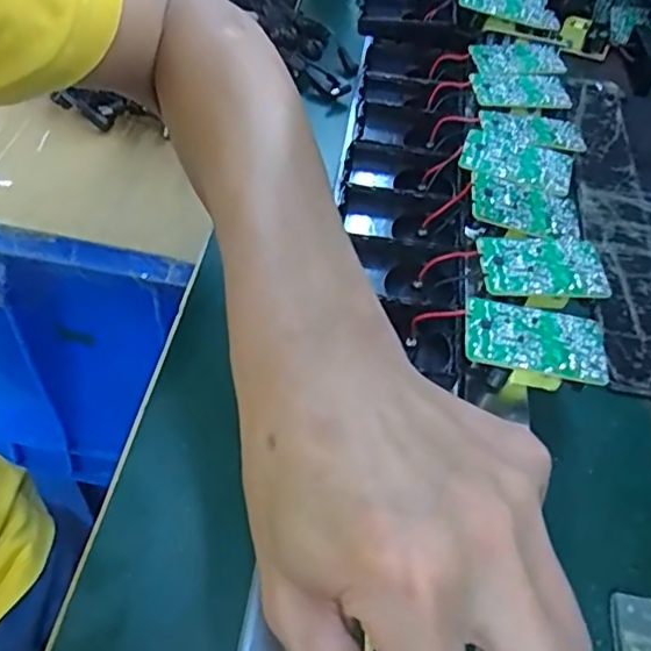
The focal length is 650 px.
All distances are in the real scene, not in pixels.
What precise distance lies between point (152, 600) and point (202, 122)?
0.729 ft

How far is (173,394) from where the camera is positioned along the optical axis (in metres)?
0.379

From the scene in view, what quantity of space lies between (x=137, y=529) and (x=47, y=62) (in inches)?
8.77

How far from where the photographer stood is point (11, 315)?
524 mm

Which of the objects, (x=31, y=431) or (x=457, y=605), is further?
(x=31, y=431)

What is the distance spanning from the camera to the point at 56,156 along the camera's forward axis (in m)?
0.533

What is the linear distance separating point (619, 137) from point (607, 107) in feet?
0.169

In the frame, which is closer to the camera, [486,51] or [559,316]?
[559,316]

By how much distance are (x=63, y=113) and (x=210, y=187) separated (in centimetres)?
33.4

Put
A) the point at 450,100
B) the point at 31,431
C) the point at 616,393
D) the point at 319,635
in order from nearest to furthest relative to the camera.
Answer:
the point at 319,635 < the point at 616,393 < the point at 450,100 < the point at 31,431

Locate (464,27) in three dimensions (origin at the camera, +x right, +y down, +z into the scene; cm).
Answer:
(10.5, -22.4, 48.9)

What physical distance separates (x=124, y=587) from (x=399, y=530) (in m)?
0.198

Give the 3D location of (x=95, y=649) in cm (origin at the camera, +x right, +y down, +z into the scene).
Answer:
(-10.0, 14.1, 28.7)

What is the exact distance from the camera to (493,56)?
465 millimetres

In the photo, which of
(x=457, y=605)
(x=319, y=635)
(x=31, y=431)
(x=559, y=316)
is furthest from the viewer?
(x=31, y=431)

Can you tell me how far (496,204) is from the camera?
1.163ft

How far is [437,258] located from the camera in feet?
1.161

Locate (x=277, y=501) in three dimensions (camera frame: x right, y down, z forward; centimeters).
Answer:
(-1.4, 5.1, 19.0)

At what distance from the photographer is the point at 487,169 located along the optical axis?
1.234 feet

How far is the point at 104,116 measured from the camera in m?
0.549

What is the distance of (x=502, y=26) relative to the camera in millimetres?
478

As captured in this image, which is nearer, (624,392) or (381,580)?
(381,580)

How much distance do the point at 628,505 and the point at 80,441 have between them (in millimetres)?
542
